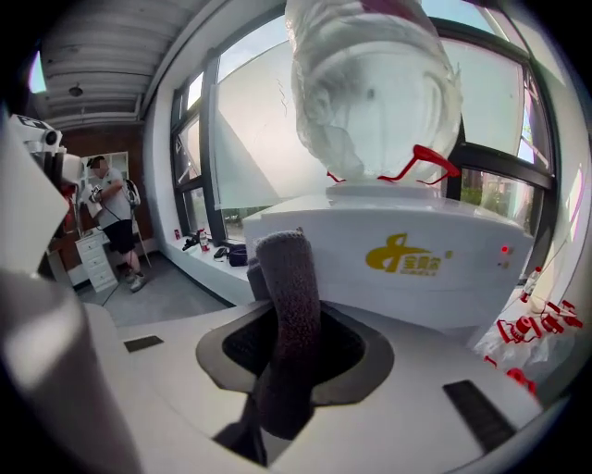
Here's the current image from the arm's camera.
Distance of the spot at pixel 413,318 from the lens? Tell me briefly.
The depth of the spot at pixel 413,318 is 9.3cm.
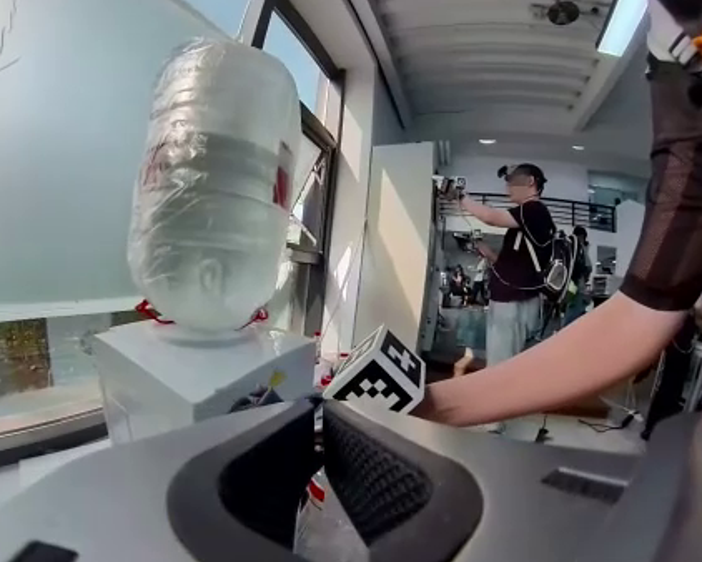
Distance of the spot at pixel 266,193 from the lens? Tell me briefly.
The depth of the spot at pixel 266,193 is 33.4cm.
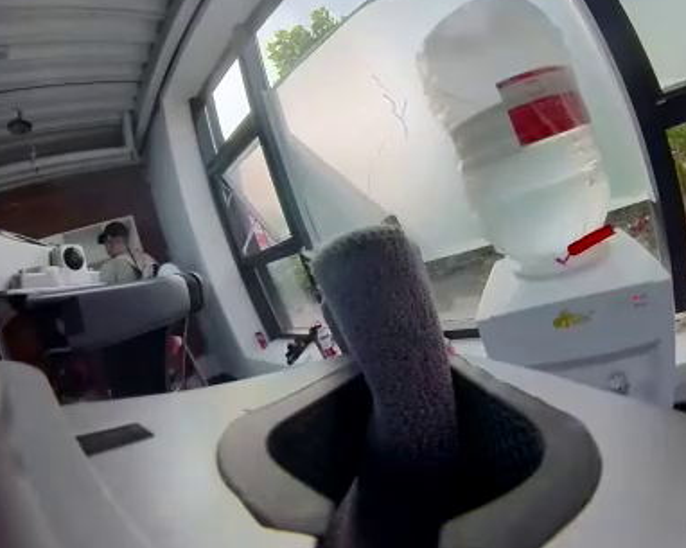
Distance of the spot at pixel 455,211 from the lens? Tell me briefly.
The depth of the spot at pixel 455,211 is 104.5cm.
